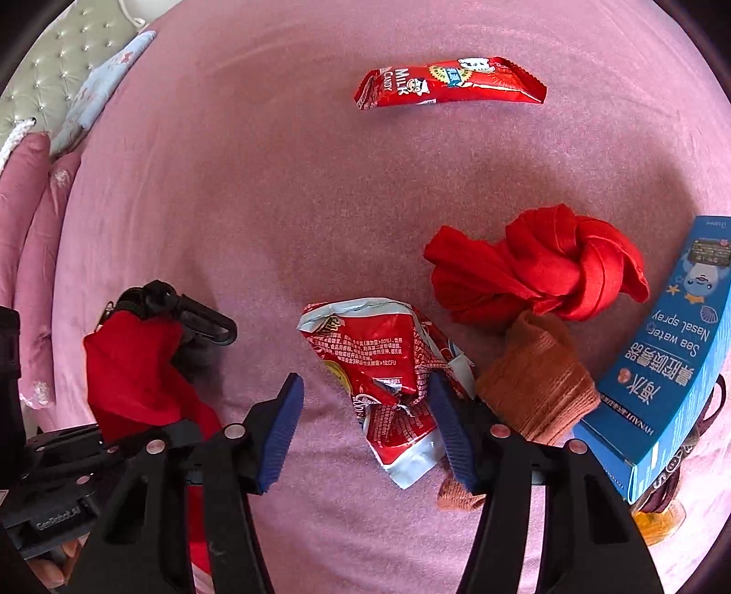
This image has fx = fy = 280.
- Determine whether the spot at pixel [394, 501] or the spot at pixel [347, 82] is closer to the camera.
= spot at pixel [394, 501]
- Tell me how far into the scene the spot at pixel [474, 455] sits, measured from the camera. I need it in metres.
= 0.068
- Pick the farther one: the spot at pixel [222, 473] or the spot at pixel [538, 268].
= spot at pixel [538, 268]
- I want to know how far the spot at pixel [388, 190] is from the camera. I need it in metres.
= 0.140
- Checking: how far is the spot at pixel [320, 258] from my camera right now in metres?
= 0.148
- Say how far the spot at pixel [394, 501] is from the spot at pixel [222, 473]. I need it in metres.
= 0.111
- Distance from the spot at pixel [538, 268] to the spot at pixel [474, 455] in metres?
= 0.067
